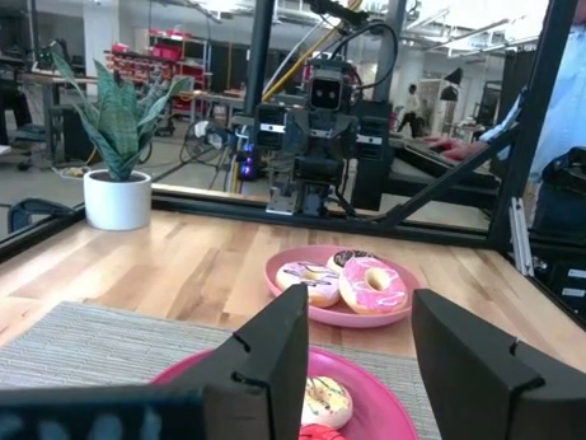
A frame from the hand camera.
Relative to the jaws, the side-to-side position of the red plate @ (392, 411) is 3.5 cm right.
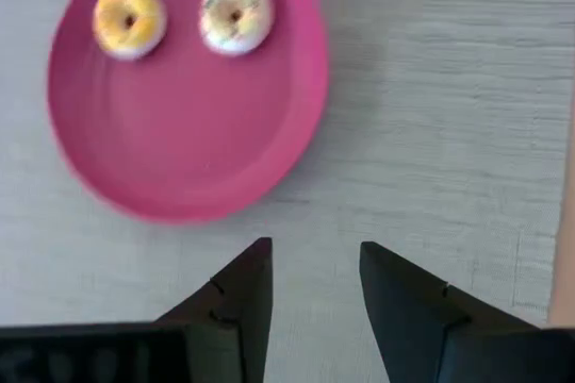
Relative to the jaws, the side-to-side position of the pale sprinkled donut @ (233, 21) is 4.9 cm left.
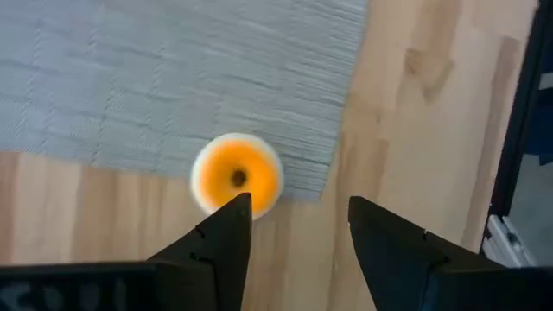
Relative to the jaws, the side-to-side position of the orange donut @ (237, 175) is 3.5 cm left.
